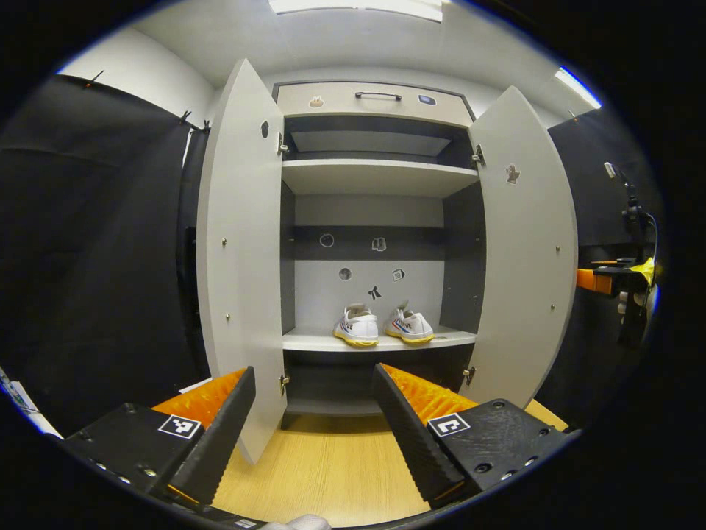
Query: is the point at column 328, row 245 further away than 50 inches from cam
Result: no
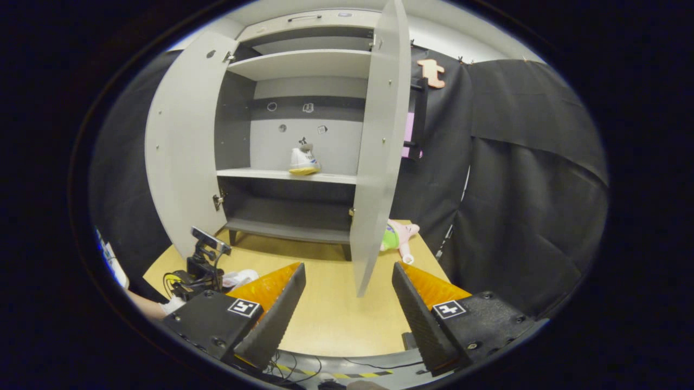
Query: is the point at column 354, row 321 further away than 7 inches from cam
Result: yes
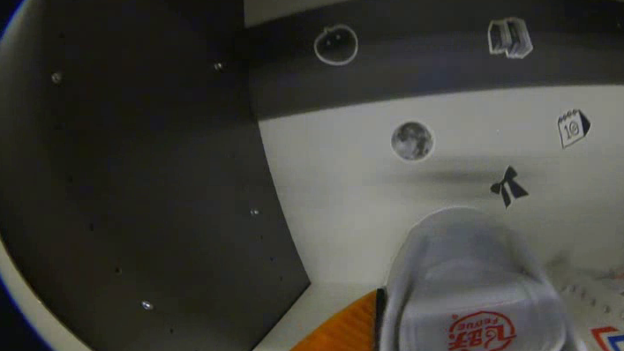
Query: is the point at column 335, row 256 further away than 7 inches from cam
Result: yes
